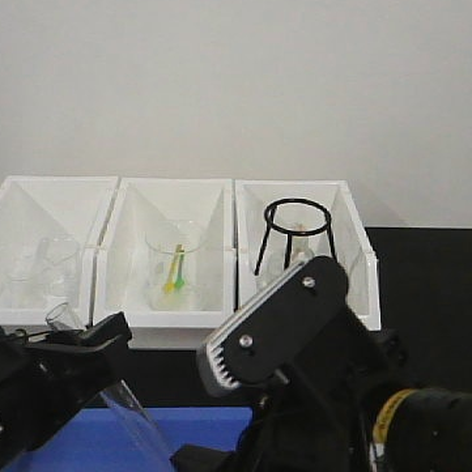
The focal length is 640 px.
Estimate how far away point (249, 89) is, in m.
0.90
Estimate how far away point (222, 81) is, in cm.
89.9
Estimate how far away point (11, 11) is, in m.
0.87
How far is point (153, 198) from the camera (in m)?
0.89
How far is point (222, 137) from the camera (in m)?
0.94
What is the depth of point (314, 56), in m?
0.88
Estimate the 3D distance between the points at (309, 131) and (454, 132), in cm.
21.0
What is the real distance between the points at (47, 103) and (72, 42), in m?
0.10
